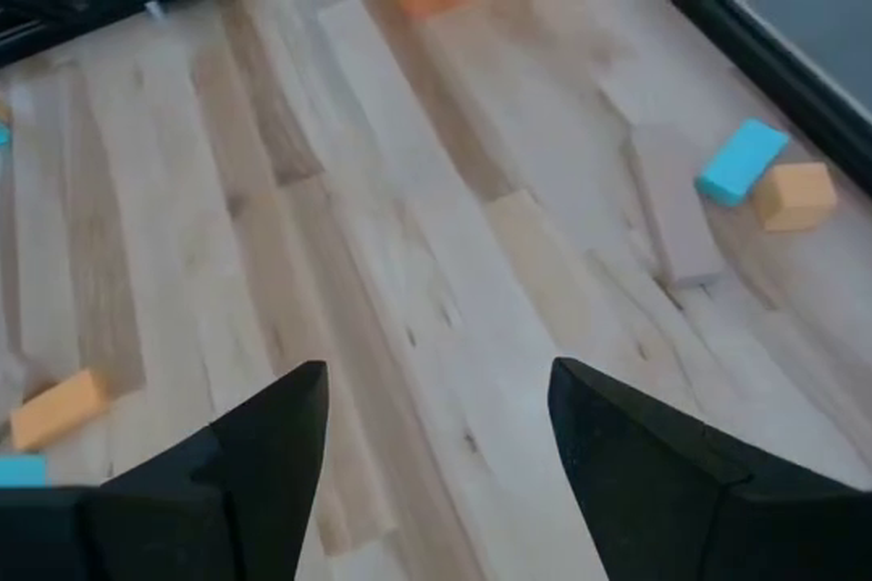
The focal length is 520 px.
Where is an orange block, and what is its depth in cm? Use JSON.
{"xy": [795, 192], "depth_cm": 31.5}
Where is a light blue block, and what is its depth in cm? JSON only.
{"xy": [742, 158], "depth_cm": 34.6}
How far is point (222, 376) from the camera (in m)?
0.354
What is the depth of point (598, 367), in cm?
31.8
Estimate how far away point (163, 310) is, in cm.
38.3
